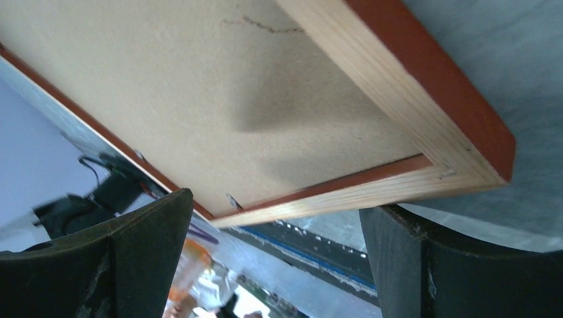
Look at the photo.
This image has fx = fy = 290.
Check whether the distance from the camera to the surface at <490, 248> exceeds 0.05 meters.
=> Yes
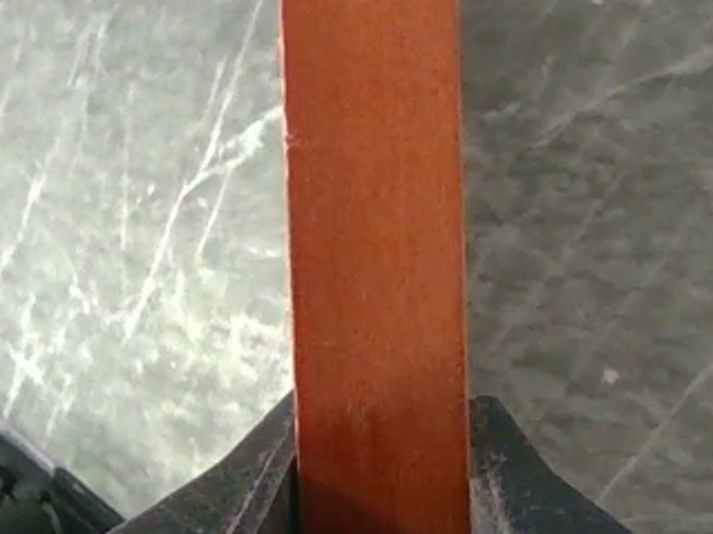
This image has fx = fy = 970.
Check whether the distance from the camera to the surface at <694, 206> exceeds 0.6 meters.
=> No
